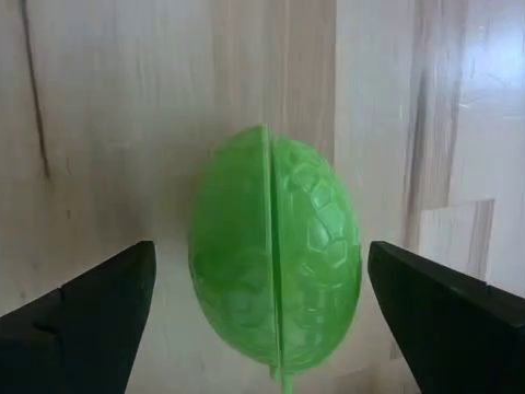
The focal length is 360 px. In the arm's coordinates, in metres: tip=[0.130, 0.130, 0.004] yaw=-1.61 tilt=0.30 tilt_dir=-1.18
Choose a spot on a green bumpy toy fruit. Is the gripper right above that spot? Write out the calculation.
Green bumpy toy fruit: pixel (276, 261)
Going straight down, the gripper lands at: (272, 257)
Error right in the image ≈ -0.007 m
Error up in the image ≈ 0.009 m
Image right, in the arm's axes = (cos(yaw), sin(yaw)) = (cos(-1.61), sin(-1.61)) = (-0.039, -0.999)
Image up, in the arm's axes = (-sin(yaw), cos(yaw)) = (0.999, -0.039)
Move = error right · image right + error up · image up = -0.007 · (-0.039, -0.999) + 0.009 · (0.999, -0.039) = (0.009, 0.007) m
Target = tip + move = (0.130, 0.130) + (0.009, 0.007) = (0.139, 0.137) m
Length of the move = √(0.009² + 0.007²) = 0.011 m
Lined up (within 0.02 m)? 0.011 < 0.02, so yes
